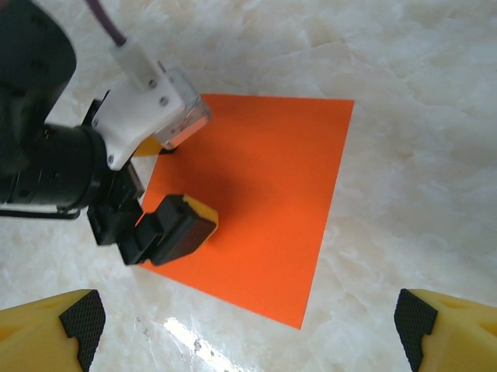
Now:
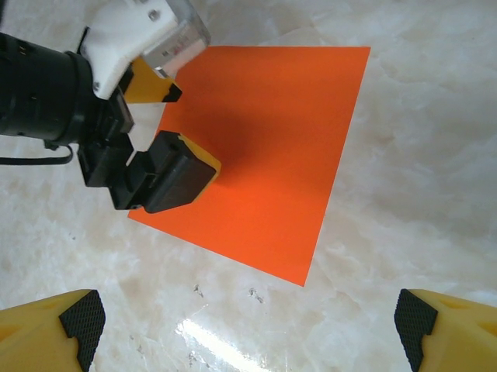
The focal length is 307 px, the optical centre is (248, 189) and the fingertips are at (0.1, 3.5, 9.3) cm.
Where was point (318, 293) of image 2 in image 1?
[327, 293]
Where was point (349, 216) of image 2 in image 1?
[364, 224]
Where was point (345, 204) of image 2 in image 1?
[360, 212]
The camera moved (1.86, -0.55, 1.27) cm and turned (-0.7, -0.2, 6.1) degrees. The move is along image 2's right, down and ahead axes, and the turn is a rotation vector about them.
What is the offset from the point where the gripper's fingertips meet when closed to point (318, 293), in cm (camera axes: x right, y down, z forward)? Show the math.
In image 1: (327, 293)
Lens distortion: small
Corrected for the turn = (327, 293) rotated by (0.7, 0.2, -6.1) degrees = (338, 280)
Parallax in x = 338 − 318 = 20 px
Pixels from centre = 338 − 248 = 90 px
Depth = (focal length × move right − pixels from centre × move ahead) / parallax = (307 × 1.86 − 90 × 1.27) / 20 = (571.02 − 114.3) / 20 = 456.72 / 20 = 22.8 cm
Right of the camera = (x − centre x) × depth / focal length = (318 − 248) × 22.8 / 307 = 5.2 cm
Down from the camera = (y − centre y) × depth / focal length = (293 − 189) × 22.8 / 307 = 7.7 cm
From the fingertips = (right, down, depth) − fingertips = (5.2, 7.7, 22.8) − (0.1, 3.5, 9.3) = (5.1, 4.2, 13.5) cm
Between the fingers? no
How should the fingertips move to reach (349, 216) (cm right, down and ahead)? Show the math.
In image 1: (364, 224)
Lens distortion: small
Corrected for the turn = (364, 224) rotated by (0.7, 0.2, -6.1) degrees = (368, 208)
Parallax in x = 368 − 349 = 19 px
Pixels from centre = 368 − 248 = 120 px
Depth = (focal length × move right − pixels from centre × move ahead) / parallax = (307 × 1.86 − 120 × 1.27) / 19 = (571.02 − 152.4) / 19 = 418.62 / 19 = 22.0 cm
Right of the camera = (x − centre x) × depth / focal length = (349 − 248) × 22.0 / 307 = 7.2 cm
Down from the camera = (y − centre y) × depth / focal length = (216 − 189) × 22.0 / 307 = 1.9 cm
From the fingertips = (right, down, depth) − fingertips = (7.2, 1.9, 22.0) − (0.1, 3.5, 9.3) = (7.1, -1.6, 12.7) cm
Between the fingers? no
